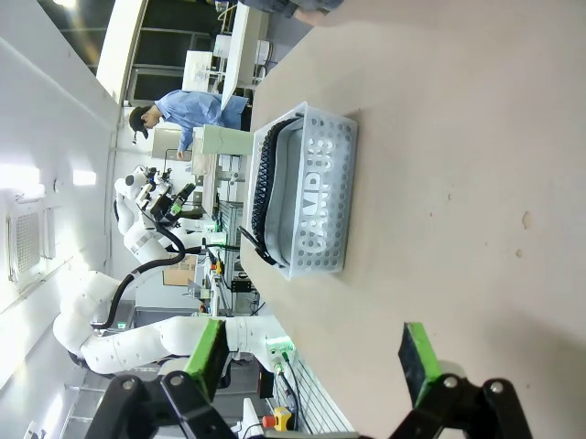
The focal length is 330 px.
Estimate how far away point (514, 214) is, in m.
0.188
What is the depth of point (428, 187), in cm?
28.3
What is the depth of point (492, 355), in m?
0.200
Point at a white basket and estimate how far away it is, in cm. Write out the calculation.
Pixel: (328, 139)
Opposite edges: (291, 277), (308, 106)
Apparent span = √((308 - 291)² + (277 - 106)²) = 172 px
True span ≈ 19.8 cm
Depth = focal length · true span / apparent span = 330 · 19.8 / 172 = 38.0 cm
